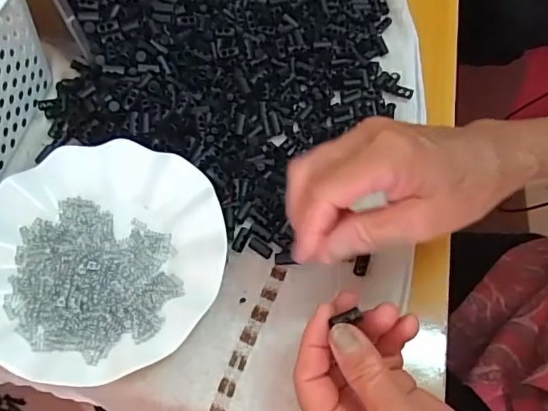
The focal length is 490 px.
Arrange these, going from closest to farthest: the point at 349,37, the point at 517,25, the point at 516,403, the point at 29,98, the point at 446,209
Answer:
the point at 446,209
the point at 516,403
the point at 29,98
the point at 349,37
the point at 517,25

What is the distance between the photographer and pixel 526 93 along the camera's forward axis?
0.754 m

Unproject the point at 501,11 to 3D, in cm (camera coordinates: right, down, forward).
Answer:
(33.1, -28.4, 73.6)

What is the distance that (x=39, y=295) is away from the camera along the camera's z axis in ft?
1.089

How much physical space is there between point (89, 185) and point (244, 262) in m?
0.140

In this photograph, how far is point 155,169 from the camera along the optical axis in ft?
1.269

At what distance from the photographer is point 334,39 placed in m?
0.469

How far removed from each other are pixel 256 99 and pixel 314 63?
0.222ft

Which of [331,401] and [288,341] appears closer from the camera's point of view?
[331,401]

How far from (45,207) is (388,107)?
0.986 feet

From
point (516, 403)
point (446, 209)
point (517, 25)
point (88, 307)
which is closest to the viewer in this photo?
point (446, 209)

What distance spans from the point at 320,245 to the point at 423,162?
2.82 inches

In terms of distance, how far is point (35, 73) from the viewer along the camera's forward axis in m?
0.408

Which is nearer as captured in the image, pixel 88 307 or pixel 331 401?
pixel 331 401

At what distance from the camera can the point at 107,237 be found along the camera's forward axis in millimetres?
365

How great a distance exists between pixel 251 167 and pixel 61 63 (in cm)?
21.4

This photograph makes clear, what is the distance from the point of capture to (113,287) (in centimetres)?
34.1

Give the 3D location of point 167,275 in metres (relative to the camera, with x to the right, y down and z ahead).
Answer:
(-0.077, 0.051, 0.349)

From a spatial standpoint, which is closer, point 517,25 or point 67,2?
point 67,2

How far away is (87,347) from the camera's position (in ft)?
1.032

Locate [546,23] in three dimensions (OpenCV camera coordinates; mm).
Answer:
(399, -268, 747)

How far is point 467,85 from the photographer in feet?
2.428

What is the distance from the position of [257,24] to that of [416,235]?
0.896ft
